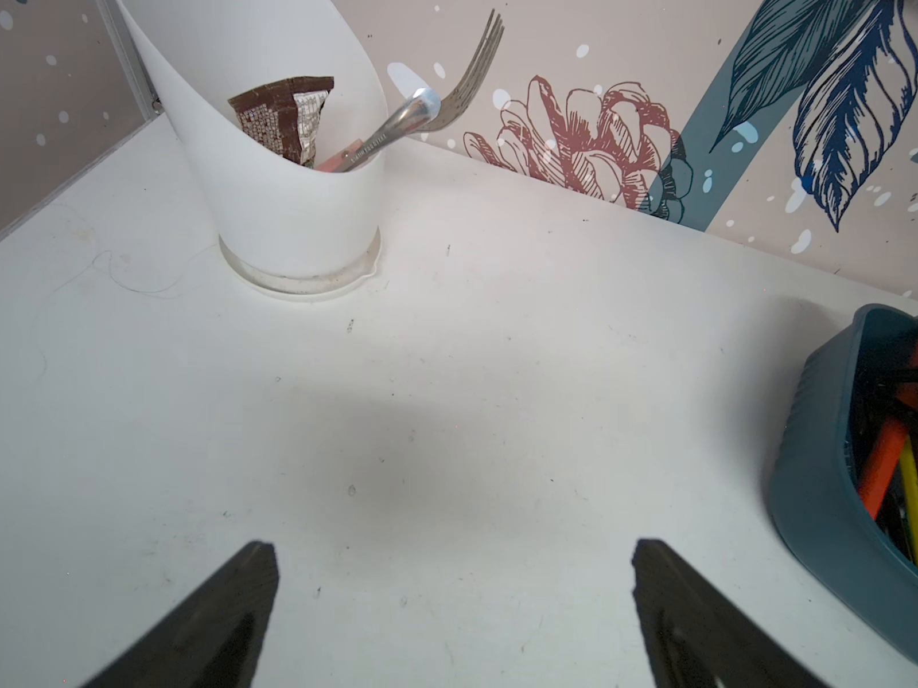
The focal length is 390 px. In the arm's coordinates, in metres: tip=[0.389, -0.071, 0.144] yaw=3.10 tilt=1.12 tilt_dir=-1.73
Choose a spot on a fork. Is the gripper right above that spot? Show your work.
Fork: pixel (452, 101)
Spot straight below the gripper: (399, 602)
Gap right in the picture ≈ -0.002 m
Gap up in the picture ≈ 0.224 m
Picture right, in the arm's axes = (cos(yaw), sin(yaw)) = (cos(3.10), sin(3.10)) = (-0.999, 0.042)
Picture up, in the arm's axes = (-sin(yaw), cos(yaw)) = (-0.042, -0.999)
Move = gap right × picture right + gap up × picture up = -0.002 × (-0.999, 0.042) + 0.224 × (-0.042, -0.999) = (-0.007, -0.224) m
New position = tip + move = (0.389, -0.071) + (-0.007, -0.224) = (0.382, -0.295) m
Length of the move = √((-0.007)² + (-0.224)²) = 0.224 m
Lined up (within 0.02 m)? 0.224 ≥ 0.02, so no
